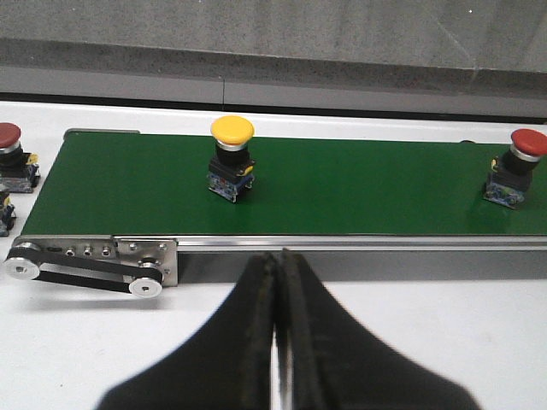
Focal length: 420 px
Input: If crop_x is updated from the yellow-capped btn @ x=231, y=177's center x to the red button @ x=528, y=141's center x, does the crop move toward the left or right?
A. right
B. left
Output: A
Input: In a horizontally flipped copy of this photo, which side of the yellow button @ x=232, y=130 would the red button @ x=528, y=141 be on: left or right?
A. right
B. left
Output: B
